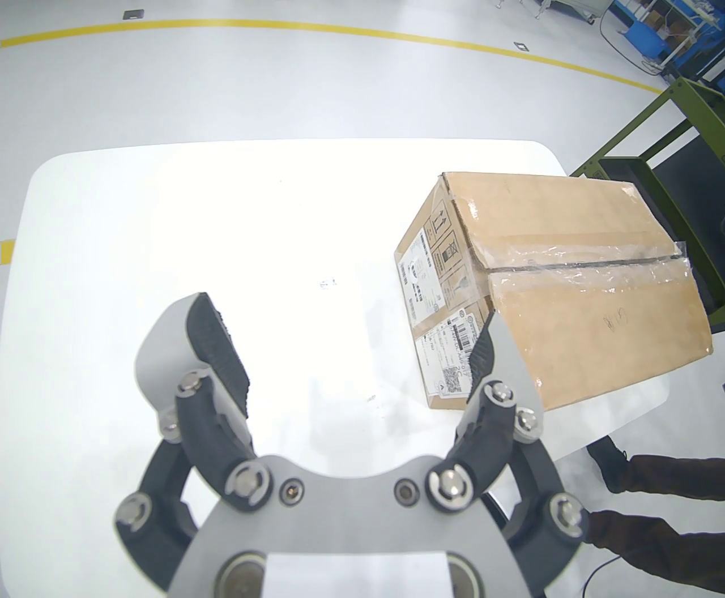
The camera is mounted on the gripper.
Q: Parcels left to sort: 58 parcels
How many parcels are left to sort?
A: 58 parcels
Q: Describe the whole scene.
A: A two-fingered gripper hovers over a white table with rounded corners, where a taped cardboard box with shipping labels sits on the right. Part of a person's legs and a green metal frame are visible at the right side. The pale floor behind has a yellow line across it.
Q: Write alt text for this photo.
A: A robot gripper over a white table holding a taped, labelled cardboard box.
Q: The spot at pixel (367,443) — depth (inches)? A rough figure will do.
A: 13
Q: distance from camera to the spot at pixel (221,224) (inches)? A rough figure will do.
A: 15
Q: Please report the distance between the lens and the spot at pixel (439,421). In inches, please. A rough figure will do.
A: 14
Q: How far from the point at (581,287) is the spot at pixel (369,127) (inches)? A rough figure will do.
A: 58
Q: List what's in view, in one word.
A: Box
